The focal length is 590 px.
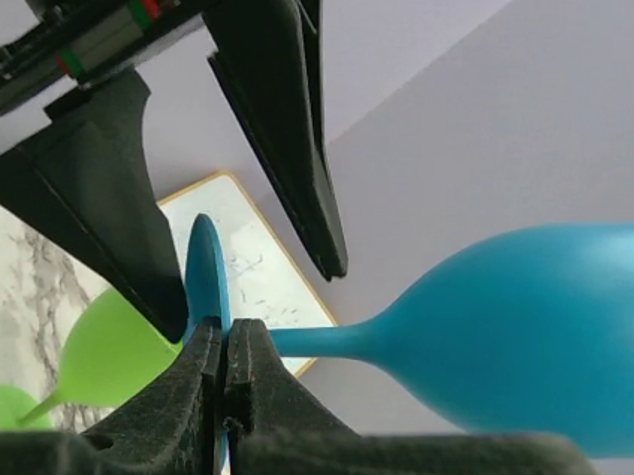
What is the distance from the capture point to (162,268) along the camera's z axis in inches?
7.40

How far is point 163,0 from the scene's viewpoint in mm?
144

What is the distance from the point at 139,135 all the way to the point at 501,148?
71.9cm

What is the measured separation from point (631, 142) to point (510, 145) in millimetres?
144

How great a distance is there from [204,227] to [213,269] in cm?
1.4

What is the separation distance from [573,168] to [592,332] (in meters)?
0.700

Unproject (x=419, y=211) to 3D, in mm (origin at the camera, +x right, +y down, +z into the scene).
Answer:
(146, -37, 875)

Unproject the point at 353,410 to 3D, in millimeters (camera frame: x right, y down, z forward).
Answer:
(51, 245, 837)

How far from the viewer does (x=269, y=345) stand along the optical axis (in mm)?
119

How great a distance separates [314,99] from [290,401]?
122 millimetres

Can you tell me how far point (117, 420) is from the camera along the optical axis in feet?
0.262

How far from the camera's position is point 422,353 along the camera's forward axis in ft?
0.575

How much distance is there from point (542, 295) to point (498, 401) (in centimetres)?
3.2

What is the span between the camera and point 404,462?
34 millimetres

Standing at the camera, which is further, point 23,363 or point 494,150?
point 494,150

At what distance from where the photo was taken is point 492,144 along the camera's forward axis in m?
0.857

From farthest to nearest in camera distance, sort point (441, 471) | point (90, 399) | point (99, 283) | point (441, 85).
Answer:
point (441, 85), point (99, 283), point (90, 399), point (441, 471)

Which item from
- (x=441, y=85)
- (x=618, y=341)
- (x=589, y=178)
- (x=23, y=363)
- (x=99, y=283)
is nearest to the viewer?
(x=618, y=341)

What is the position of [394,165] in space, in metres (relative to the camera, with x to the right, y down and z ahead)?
(0.114, -0.109, 0.908)

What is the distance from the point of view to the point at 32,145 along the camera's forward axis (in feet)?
0.524

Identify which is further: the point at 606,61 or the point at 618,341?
the point at 606,61

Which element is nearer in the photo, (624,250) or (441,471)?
(441,471)

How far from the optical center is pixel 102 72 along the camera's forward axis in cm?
15.1
